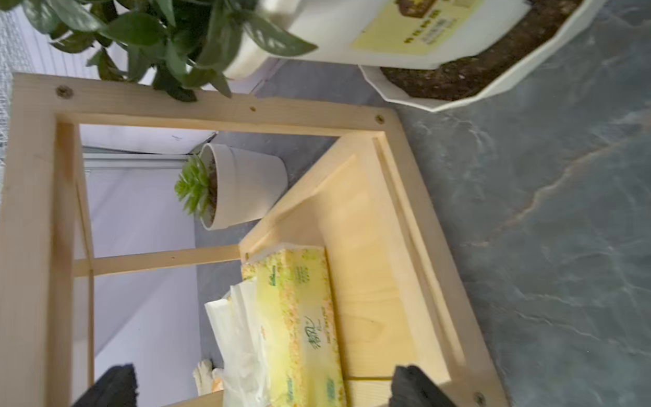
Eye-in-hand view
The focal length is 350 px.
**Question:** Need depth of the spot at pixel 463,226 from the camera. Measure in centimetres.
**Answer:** 22.8 cm.

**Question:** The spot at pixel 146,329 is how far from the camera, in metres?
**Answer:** 0.741 m.

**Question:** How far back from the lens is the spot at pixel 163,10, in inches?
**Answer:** 5.2 in.

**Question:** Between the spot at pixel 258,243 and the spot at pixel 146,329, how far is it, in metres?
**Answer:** 0.503 m.

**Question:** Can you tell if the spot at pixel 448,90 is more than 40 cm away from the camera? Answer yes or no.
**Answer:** No.

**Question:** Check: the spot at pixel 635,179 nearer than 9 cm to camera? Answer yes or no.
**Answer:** No.

